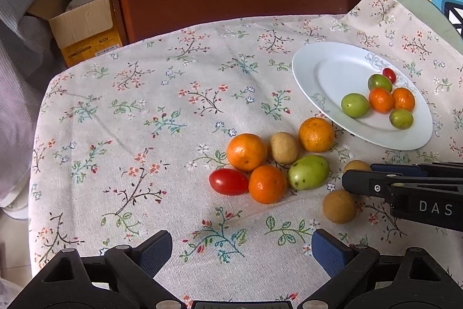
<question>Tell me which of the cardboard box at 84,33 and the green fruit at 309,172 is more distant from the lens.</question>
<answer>The cardboard box is deeper.</answer>
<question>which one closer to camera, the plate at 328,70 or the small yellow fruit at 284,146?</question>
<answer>The small yellow fruit is closest.</answer>
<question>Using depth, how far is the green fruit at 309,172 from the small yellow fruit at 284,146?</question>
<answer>My estimate is 32 mm.</answer>
